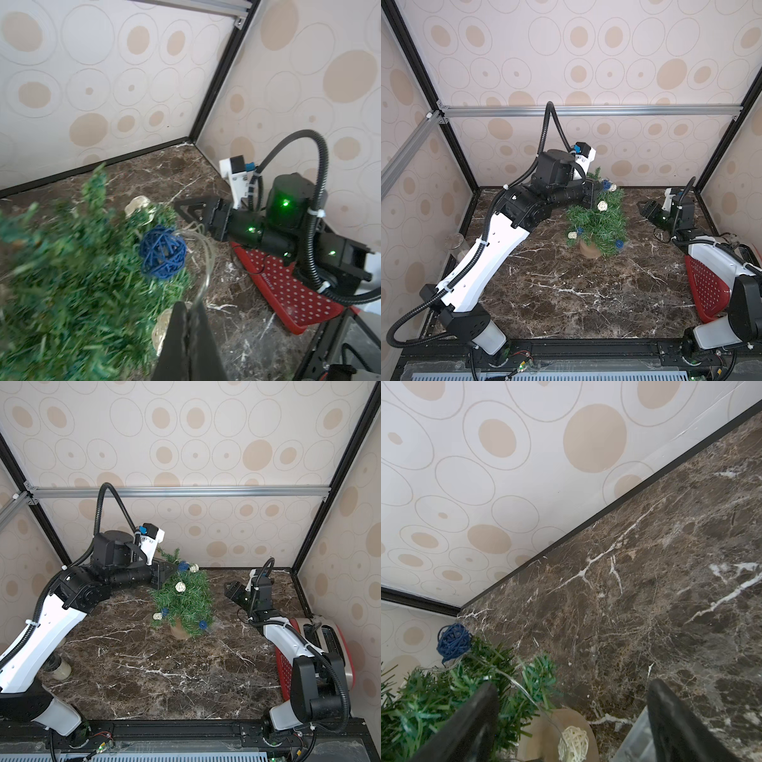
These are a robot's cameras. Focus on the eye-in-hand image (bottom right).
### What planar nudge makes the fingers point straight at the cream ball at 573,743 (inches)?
Right 0.0 inches, down 5.2 inches.

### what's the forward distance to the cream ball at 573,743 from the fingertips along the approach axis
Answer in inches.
1.8 inches.

